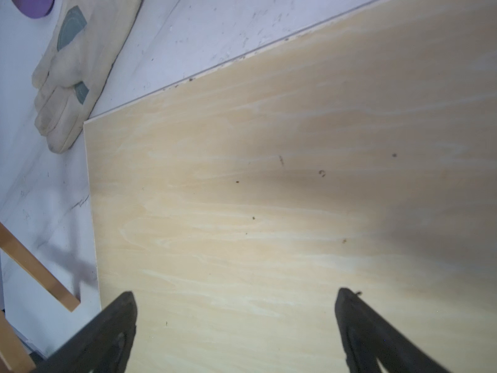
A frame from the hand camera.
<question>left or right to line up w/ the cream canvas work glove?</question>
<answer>left</answer>
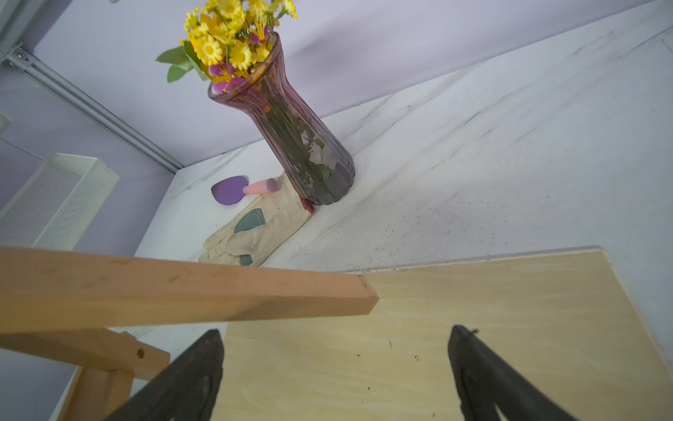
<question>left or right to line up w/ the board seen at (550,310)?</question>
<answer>right</answer>
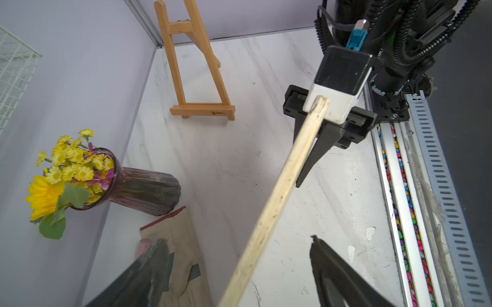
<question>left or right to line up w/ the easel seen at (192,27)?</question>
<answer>left</answer>
